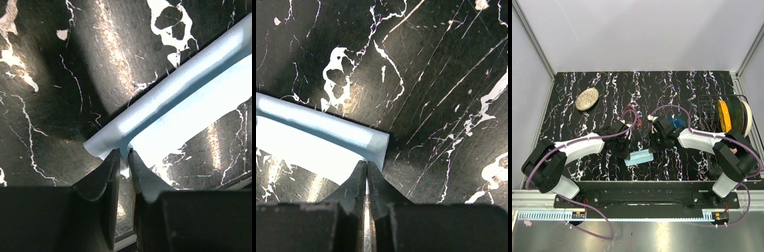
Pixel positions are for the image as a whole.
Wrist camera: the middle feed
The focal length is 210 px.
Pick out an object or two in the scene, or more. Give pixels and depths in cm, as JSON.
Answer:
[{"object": "cloth", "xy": [303, 136], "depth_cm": 17.1}]

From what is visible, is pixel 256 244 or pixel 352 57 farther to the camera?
pixel 352 57

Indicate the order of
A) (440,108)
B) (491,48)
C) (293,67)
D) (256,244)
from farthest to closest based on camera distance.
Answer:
(293,67) → (440,108) → (491,48) → (256,244)

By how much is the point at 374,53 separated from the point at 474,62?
2.39 inches

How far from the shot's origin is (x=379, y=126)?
6.01 inches

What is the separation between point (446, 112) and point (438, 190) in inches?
2.41

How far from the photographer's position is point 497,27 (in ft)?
0.36

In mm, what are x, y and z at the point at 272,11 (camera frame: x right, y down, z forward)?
(-80, -84, 145)

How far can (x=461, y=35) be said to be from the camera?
117mm

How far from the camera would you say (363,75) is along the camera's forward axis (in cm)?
14.2

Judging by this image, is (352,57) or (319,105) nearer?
(352,57)

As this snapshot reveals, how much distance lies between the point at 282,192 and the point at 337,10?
132 mm

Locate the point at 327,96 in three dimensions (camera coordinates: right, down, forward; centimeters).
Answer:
(-4.3, -2.3, 15.7)

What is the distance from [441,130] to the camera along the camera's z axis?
5.51 inches

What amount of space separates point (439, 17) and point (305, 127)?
4.95 inches

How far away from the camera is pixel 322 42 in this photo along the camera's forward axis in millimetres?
142

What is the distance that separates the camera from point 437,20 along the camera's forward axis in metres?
0.12

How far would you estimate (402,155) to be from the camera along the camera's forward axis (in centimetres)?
15.6
